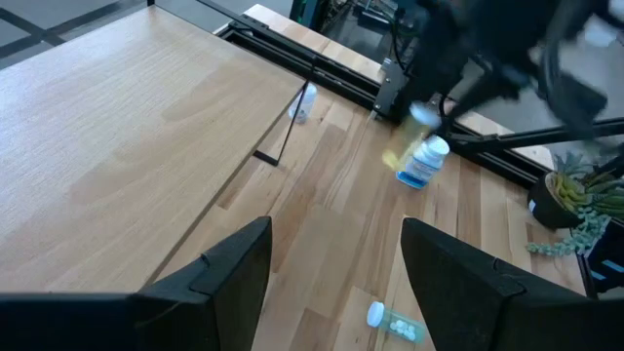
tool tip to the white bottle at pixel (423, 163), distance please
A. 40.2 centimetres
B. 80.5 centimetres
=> A
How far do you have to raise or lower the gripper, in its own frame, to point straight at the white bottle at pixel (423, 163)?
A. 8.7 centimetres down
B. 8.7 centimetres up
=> A
